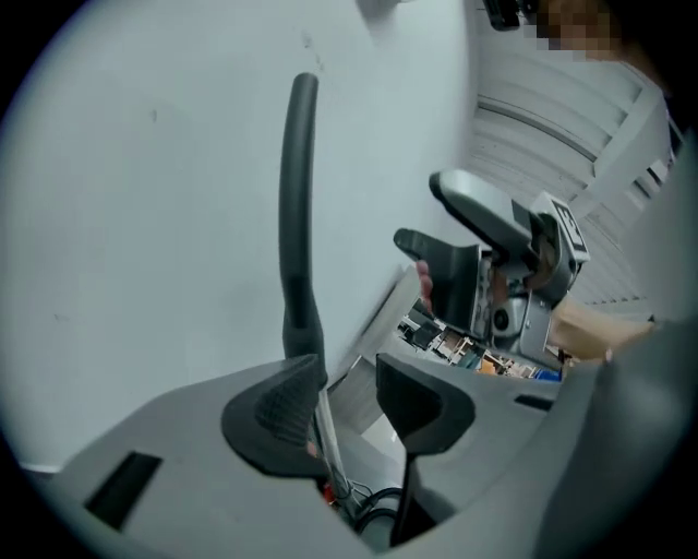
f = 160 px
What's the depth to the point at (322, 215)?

30.9 cm

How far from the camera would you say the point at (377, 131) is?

28.4 cm

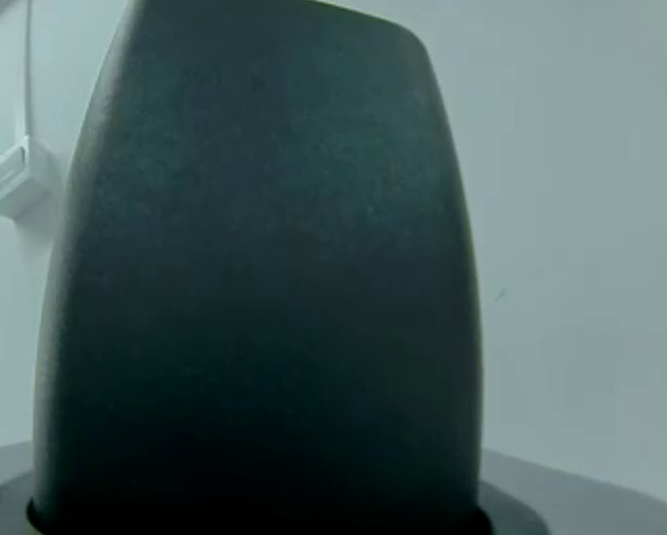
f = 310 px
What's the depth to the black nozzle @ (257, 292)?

7.1 cm

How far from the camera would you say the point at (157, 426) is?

5.6 cm

